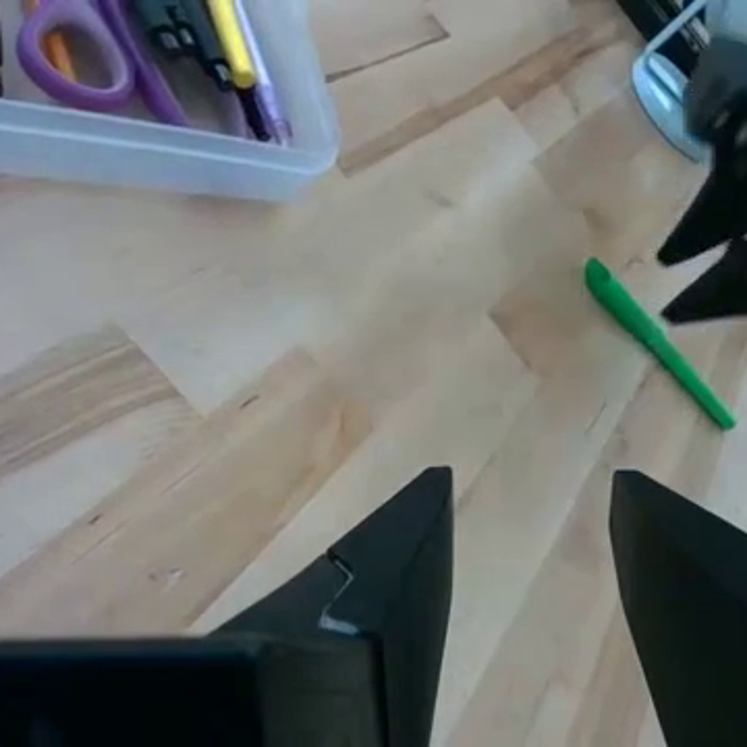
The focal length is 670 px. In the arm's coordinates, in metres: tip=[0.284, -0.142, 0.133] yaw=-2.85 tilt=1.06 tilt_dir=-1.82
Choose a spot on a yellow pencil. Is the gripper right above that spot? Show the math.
Yellow pencil: at (225, 32)
Going straight down, the gripper lands at: (202, 607)
Offset right in the picture ≈ -0.039 m (as if seen from straight overhead; perspective puts the point's pixel right of the landing spot)
Offset up in the picture ≈ 0.212 m
Picture right, in the arm's axes = (cos(yaw), sin(yaw)) = (cos(-2.85), sin(-2.85)) = (-0.958, -0.287)
Picture up, in the arm's axes = (-sin(yaw), cos(yaw)) = (0.287, -0.958)
Move = offset right × picture right + offset up × picture up = -0.039 × (-0.958, -0.287) + 0.212 × (0.287, -0.958) = (0.098, -0.192) m
New position = tip + move = (0.284, -0.142) + (0.098, -0.192) = (0.382, -0.334) m
Length of the move = √(0.098² + (-0.192)²) = 0.216 m
Lined up (within 0.02 m)? 0.216 ≥ 0.02, so no
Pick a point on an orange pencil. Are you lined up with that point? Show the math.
Orange pencil: at (59, 52)
Going straight down, the gripper lands at: (202, 607)
Offset right in the picture ≈ -0.084 m
Offset up in the picture ≈ 0.167 m
Picture right, in the arm's axes = (cos(yaw), sin(yaw)) = (cos(-2.85), sin(-2.85)) = (-0.958, -0.287)
Picture up, in the arm's axes = (-sin(yaw), cos(yaw)) = (0.287, -0.958)
Move = offset right × picture right + offset up × picture up = -0.084 × (-0.958, -0.287) + 0.167 × (0.287, -0.958) = (0.128, -0.136) m
New position = tip + move = (0.284, -0.142) + (0.128, -0.136) = (0.412, -0.278) m
Length of the move = √(0.128² + (-0.136)²) = 0.187 m
Lined up (within 0.02 m)? 0.187 ≥ 0.02, so no
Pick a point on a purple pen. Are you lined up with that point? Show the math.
Purple pen: at (266, 94)
Going straight down, the gripper lands at: (202, 607)
Offset right in the picture ≈ -0.018 m (as if seen from straight overhead; perspective puts the point's pixel right of the landing spot)
Offset up in the picture ≈ 0.192 m
Picture right, in the arm's axes = (cos(yaw), sin(yaw)) = (cos(-2.85), sin(-2.85)) = (-0.958, -0.287)
Picture up, in the arm's axes = (-sin(yaw), cos(yaw)) = (0.287, -0.958)
Move = offset right × picture right + offset up × picture up = -0.018 × (-0.958, -0.287) + 0.192 × (0.287, -0.958) = (0.072, -0.179) m
New position = tip + move = (0.284, -0.142) + (0.072, -0.179) = (0.356, -0.321) m
Length of the move = √(0.072² + (-0.179)²) = 0.193 m
Lined up (within 0.02 m)? 0.193 ≥ 0.02, so no
